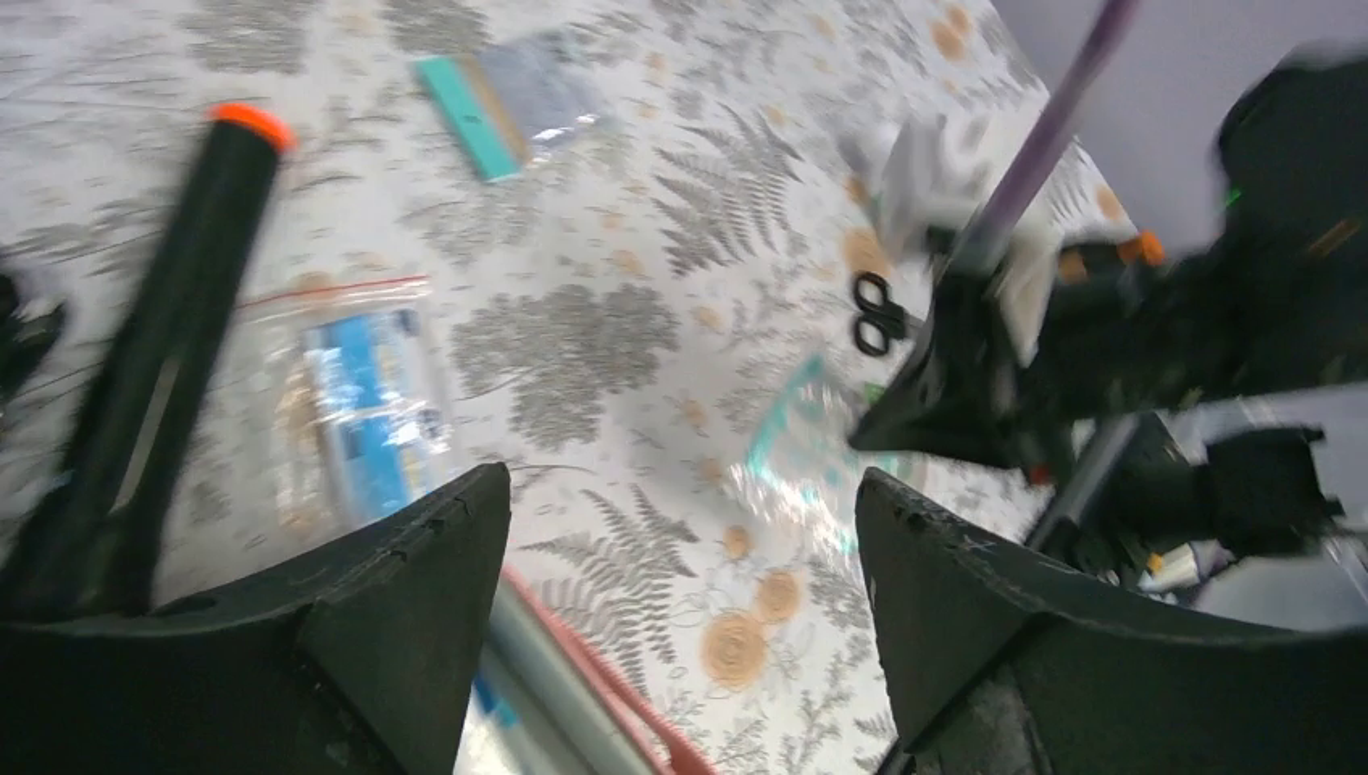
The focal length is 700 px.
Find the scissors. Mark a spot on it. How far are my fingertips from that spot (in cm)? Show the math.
Where the fingertips would meet: at (677, 482), depth ≈ 14.9 cm
Scissors: at (881, 322), depth ≈ 49.4 cm
Ahead = object depth − fingertip depth = 49.4 − 14.9 = 34.5 cm
Right of the fingertips ≈ 14.0 cm
Down from the fingertips ≈ -7.1 cm
Straight-line distance = √(ahead² + right² + down²) = √(34.5² + 14.0² + (-7.1)²) = 37.9 cm
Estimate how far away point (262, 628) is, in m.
0.064
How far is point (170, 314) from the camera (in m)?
0.261
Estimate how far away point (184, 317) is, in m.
0.264
